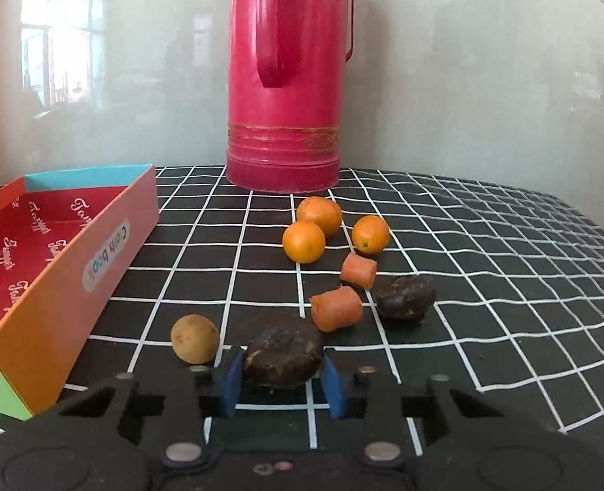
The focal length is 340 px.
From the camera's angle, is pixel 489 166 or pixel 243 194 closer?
pixel 243 194

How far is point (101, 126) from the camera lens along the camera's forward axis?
18.11 inches

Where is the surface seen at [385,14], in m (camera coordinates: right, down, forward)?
(0.131, -0.361, 0.421)

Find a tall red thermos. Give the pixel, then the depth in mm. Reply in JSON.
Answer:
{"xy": [288, 77], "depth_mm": 328}

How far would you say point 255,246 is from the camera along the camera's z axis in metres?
0.272

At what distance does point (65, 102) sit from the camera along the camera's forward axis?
16.96 inches

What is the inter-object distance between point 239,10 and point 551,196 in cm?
64.5

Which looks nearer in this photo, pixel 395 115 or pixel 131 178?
pixel 131 178

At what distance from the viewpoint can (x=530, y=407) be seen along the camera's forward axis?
0.136 m

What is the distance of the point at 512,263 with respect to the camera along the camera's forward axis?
0.925ft

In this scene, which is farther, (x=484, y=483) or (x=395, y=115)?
(x=395, y=115)

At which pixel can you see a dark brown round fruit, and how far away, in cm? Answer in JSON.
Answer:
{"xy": [282, 355], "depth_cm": 13.1}

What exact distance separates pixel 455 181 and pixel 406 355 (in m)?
0.427

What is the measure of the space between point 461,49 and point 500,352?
1.637 ft

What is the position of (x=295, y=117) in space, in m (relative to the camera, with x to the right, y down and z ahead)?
(-0.006, -0.141, 0.355)

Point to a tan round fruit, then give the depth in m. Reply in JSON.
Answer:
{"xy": [194, 338], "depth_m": 0.149}

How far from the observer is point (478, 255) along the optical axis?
11.32 inches

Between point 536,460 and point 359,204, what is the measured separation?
341 mm

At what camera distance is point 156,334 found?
0.572 ft

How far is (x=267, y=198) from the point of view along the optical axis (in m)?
0.370

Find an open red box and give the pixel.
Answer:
[44, 258]
